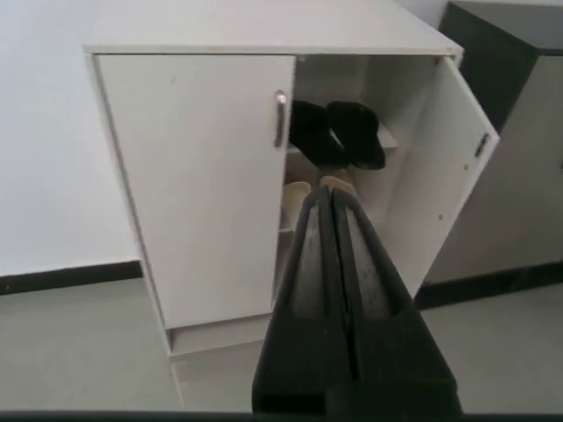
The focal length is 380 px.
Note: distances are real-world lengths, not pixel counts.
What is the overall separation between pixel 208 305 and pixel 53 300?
0.511 metres

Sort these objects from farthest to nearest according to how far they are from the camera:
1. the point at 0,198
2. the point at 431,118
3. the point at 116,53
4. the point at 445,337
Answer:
the point at 445,337
the point at 0,198
the point at 431,118
the point at 116,53

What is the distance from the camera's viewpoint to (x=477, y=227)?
880mm

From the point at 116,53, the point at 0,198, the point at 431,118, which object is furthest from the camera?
the point at 0,198

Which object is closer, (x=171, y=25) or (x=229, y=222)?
(x=171, y=25)

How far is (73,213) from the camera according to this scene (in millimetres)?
972

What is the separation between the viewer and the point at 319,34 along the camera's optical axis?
21.28 inches

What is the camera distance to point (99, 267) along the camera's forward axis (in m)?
1.109

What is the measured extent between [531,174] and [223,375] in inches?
33.58

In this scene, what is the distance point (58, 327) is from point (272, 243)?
2.202ft

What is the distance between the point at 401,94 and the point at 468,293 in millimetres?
723

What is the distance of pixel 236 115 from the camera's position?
0.550 meters

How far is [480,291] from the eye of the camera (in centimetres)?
117.0

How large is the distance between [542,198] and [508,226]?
0.320 ft

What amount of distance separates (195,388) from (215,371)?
2.43 inches

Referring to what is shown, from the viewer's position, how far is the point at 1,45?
698mm

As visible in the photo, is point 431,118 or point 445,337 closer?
point 431,118

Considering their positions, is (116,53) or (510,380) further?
(510,380)

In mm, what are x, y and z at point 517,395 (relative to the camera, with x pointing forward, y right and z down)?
(1011, 643, 503)

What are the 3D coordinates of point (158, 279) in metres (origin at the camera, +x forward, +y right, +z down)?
(0.755, -0.236, 0.132)

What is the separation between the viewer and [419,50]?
0.542 metres

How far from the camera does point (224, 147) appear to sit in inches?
22.90

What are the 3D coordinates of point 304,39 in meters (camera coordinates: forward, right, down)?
(0.522, 0.031, -0.232)
